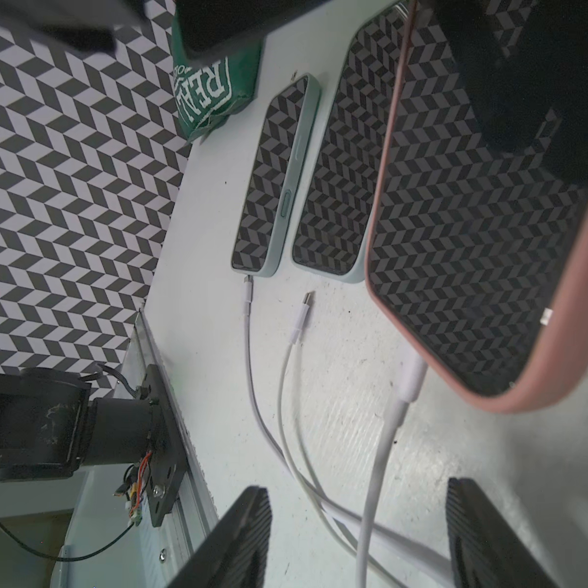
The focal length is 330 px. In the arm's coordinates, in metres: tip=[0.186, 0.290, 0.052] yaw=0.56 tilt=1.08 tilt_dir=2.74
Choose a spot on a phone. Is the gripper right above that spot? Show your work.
Phone: pixel (291, 111)
Where the gripper would land: (430, 477)
Gap right in the image ≈ -0.082 m
Gap up in the image ≈ 0.229 m
Image right, in the arm's axes = (cos(yaw), sin(yaw)) = (cos(0.56), sin(0.56)) = (0.847, 0.531)
Image up, in the arm's axes = (-sin(yaw), cos(yaw)) = (-0.531, 0.847)
Move = gap right × image right + gap up × image up = -0.082 × (0.847, 0.531) + 0.229 × (-0.531, 0.847) = (-0.191, 0.150) m
Goal = tip + move = (0.186, 0.290) + (-0.191, 0.150) = (-0.005, 0.440) m
Length of the move = √((-0.191)² + 0.150²) = 0.243 m
Lined up (within 0.02 m)? 0.243 ≥ 0.02, so no
